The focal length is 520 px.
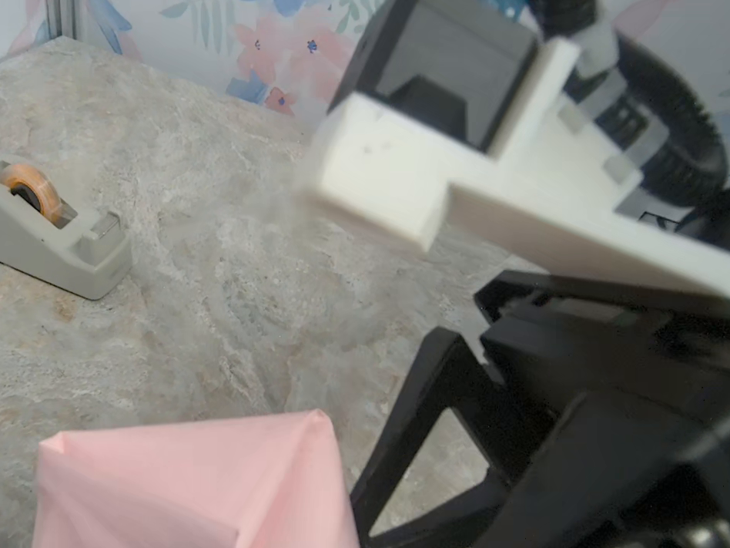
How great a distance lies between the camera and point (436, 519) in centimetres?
18.1

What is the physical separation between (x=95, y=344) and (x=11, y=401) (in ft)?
0.206

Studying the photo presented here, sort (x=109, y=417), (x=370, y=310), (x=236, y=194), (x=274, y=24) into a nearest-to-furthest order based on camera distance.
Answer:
(x=109, y=417), (x=370, y=310), (x=236, y=194), (x=274, y=24)

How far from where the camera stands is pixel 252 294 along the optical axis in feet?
1.258

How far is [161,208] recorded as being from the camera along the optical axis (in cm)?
42.2

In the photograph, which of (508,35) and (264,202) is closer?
(508,35)

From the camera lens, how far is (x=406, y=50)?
0.108m

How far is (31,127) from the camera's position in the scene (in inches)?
17.63

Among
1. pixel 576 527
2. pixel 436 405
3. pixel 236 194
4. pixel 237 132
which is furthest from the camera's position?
pixel 237 132

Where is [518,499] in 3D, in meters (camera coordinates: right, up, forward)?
(0.030, -0.044, 0.118)

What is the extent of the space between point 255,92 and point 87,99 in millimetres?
221

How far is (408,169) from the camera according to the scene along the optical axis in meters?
0.106

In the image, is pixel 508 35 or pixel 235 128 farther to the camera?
pixel 235 128

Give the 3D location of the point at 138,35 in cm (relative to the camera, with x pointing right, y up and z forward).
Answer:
(-29.9, 29.8, 66.0)

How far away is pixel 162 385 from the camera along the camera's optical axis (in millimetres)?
296

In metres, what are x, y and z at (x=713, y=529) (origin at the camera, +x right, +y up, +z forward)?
(0.057, -0.042, 0.109)

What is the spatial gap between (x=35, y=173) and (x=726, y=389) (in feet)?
1.152

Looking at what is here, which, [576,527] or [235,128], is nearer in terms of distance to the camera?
[576,527]

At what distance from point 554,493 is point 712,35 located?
1.914 feet

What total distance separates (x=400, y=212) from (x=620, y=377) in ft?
0.178

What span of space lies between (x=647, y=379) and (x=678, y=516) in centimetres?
2.3

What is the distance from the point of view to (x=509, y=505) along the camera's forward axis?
0.119 m

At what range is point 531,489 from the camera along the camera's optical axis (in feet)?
0.385
